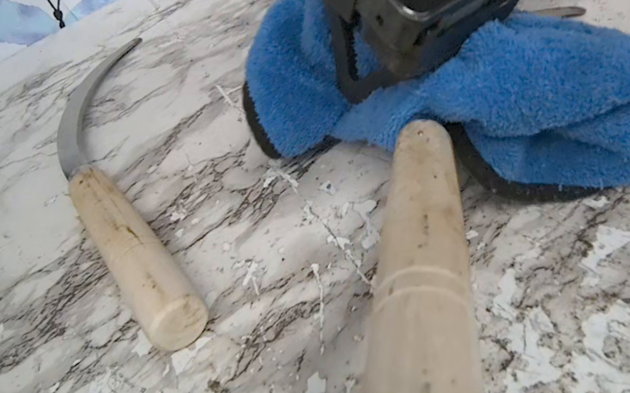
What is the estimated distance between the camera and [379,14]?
13.8 cm

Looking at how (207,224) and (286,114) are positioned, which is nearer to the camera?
(286,114)

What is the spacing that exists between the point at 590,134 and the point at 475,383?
124 mm

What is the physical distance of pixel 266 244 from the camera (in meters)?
0.25

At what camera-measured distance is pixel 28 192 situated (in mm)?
345

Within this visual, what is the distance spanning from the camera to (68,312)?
10.63 inches

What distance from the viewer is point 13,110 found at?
0.42 meters

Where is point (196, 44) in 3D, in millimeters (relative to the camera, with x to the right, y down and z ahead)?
(-84, -106, 395)

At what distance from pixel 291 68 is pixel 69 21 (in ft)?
1.28

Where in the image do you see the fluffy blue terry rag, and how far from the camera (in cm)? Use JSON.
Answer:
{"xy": [552, 108], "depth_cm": 16.5}

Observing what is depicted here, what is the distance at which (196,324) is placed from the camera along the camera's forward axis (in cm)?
22.5

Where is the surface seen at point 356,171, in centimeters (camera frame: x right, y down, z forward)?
(2.2, -1.2, 25.7)

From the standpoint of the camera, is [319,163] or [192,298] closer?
[192,298]

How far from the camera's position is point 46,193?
1.110ft

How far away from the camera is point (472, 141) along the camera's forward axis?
0.20 meters

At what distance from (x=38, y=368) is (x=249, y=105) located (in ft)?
0.46

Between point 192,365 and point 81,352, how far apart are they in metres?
0.06

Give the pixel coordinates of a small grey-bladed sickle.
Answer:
(420, 318)

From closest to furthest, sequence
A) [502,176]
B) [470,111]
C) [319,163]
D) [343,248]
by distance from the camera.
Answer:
[470,111]
[502,176]
[343,248]
[319,163]
